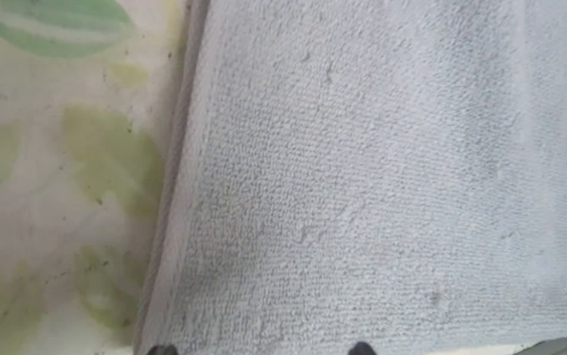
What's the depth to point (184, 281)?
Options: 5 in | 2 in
5 in
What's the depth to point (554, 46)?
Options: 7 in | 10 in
7 in
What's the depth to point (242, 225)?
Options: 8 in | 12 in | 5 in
5 in
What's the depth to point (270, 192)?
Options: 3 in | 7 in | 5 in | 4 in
5 in
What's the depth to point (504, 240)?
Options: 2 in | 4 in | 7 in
7 in
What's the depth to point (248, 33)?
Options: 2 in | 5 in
5 in
